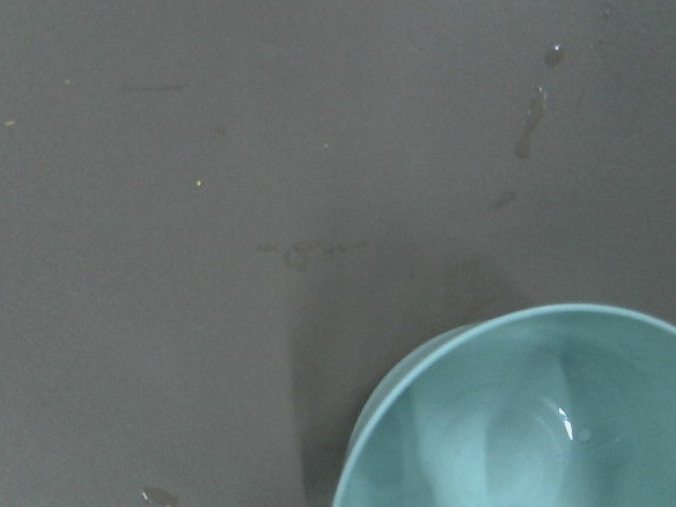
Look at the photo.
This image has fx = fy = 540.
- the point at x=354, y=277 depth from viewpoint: 17 cm
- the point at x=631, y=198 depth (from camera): 18 cm
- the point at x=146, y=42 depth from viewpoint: 16 cm
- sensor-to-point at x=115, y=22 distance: 16 cm
